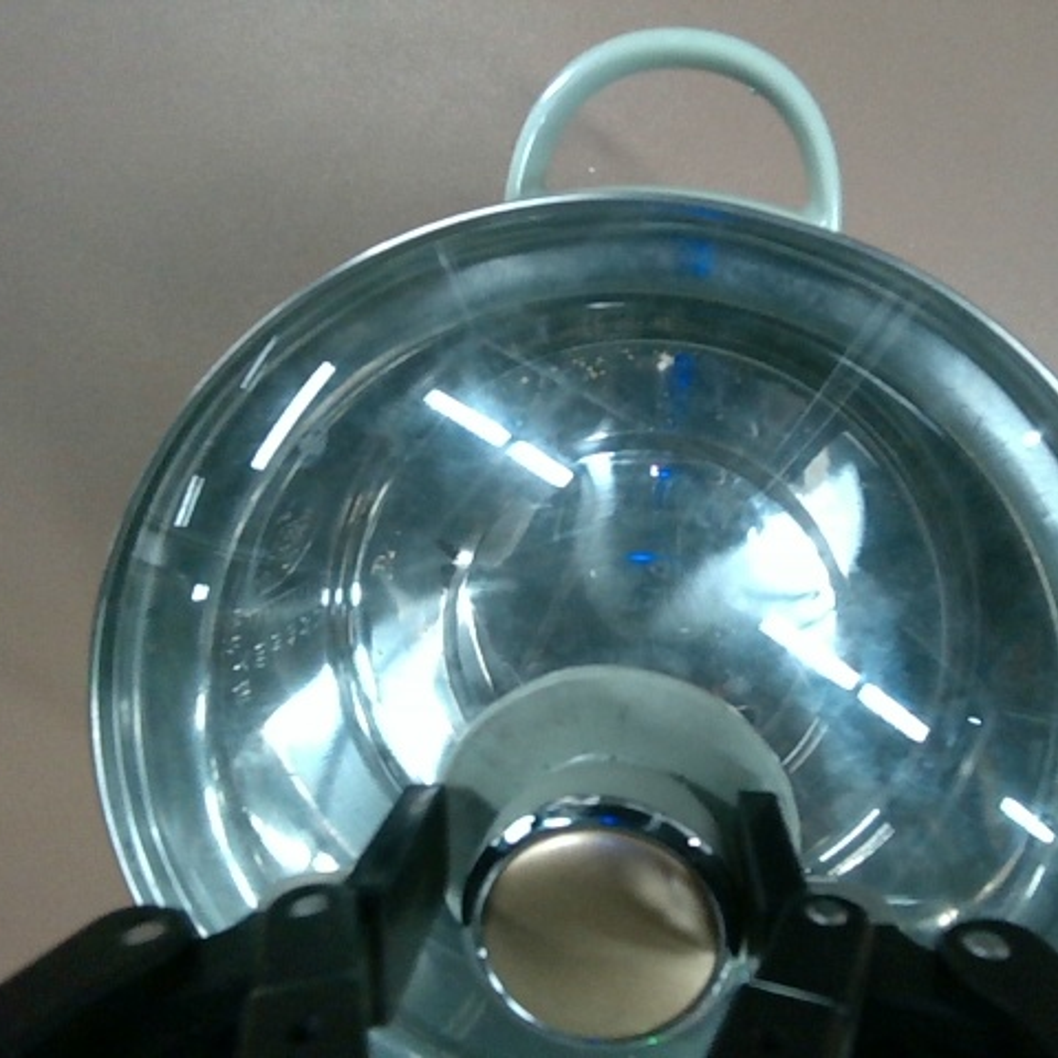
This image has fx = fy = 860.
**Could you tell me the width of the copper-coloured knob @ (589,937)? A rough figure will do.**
I'd put it at 38 mm.

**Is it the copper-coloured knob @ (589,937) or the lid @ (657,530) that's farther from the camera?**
The lid, I'd say.

